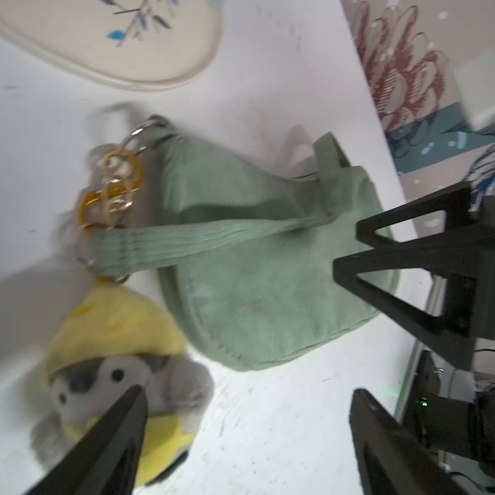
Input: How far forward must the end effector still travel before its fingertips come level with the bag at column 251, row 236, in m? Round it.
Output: 0.10 metres.
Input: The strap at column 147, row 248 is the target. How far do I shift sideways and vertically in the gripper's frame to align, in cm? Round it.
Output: Left by 5 centimetres, up by 2 centimetres.
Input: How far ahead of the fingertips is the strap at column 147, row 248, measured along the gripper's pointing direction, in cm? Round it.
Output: 6 centimetres.
